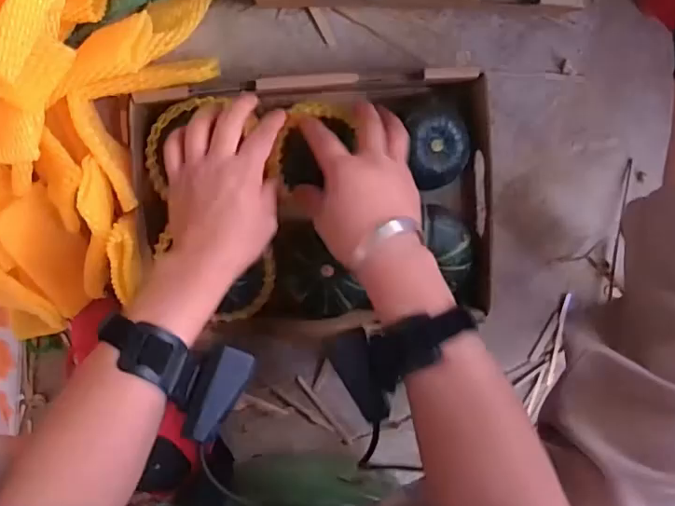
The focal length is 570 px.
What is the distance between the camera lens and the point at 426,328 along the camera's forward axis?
35.7cm

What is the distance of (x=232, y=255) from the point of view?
15.37 inches

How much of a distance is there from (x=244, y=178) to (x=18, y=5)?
0.219m

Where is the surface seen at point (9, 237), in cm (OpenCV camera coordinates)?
(-29.4, -0.9, 45.8)

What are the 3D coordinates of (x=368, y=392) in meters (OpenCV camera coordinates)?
(0.024, 0.097, 0.393)

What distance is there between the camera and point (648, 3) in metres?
0.516

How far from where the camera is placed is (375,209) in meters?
0.393

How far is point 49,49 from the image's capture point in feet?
1.278

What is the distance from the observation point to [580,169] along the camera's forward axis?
21.88 inches

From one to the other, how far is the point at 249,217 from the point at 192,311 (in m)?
0.078

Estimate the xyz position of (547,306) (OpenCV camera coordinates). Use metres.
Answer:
(0.227, 0.060, 0.586)

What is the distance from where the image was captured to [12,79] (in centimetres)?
36.3

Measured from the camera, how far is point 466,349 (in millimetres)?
349

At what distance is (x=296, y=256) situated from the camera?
50.4cm
